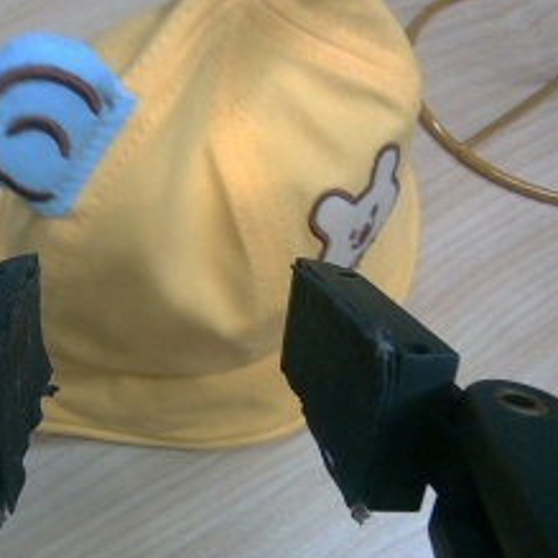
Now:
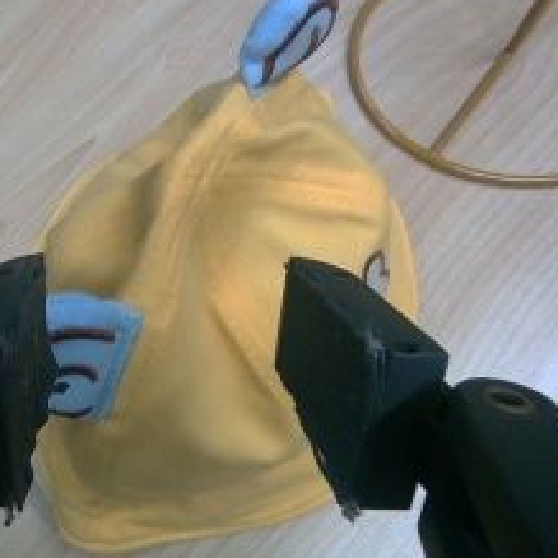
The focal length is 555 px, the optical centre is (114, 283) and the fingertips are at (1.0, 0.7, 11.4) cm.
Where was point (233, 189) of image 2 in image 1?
[264, 26]
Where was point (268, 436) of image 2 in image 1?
[231, 308]
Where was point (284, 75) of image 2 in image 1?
out of view
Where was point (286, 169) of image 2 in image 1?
[325, 28]
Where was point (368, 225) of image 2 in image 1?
[393, 111]
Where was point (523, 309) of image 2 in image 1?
[517, 312]
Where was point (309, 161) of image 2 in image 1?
[351, 27]
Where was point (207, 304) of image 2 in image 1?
[204, 141]
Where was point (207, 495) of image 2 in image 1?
[142, 384]
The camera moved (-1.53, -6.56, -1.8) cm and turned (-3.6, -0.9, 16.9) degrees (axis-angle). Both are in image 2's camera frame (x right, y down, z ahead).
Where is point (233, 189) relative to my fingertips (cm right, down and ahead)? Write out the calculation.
In image 1: (264, 26)
Lens distortion: small
Corrected for the turn = (264, 26) rotated by (3.6, 0.9, -16.9) degrees = (189, -54)
Shift in y = -54 − 189 = -243 px
Pixels from centre = -54 − 283 = -337 px
Depth = (focal length × move down − pixels from centre × move ahead) / shift = (555 × (-6.56) − (-337) × (-1.8)) / (-243) = (-3640.8 − 606.6) / (-243) = -4247.4 / (-243) = 17.5 cm
Right of the camera = (x − centre x) × depth / focal length = (233 − 114) × 17.5 / 555 = 3.8 cm
Down from the camera = (y − centre y) × depth / focal length = (189 − 283) × 17.5 / 555 = -3.0 cm
From the fingertips = (right, down, depth) − fingertips = (3.8, -3.0, 17.5) − (1.0, 0.7, 11.4) = (2.8, -3.7, 6.1) cm
Between the fingers? no
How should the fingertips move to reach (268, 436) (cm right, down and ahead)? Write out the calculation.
In image 1: (231, 308)
Lens distortion: small
Corrected for the turn = (231, 308) rotated by (3.6, 0.9, -16.9) degrees = (237, 237)
Shift in y = 237 − 436 = -199 px
Pixels from centre = 237 − 283 = -46 px
Depth = (focal length × move down − pixels from centre × move ahead) / shift = (555 × (-6.56) − (-46) × (-1.8)) / (-199) = (-3640.8 − 82.8) / (-199) = -3723.6 / (-199) = 18.7 cm
Right of the camera = (x − centre x) × depth / focal length = (268 − 114) × 18.7 / 555 = 5.2 cm
Down from the camera = (y − centre y) × depth / focal length = (436 − 283) × 18.7 / 555 = 5.2 cm
From the fingertips = (right, down, depth) − fingertips = (5.2, 5.2, 18.7) − (1.0, 0.7, 11.4) = (4.2, 4.5, 7.3) cm
Between the fingers? no
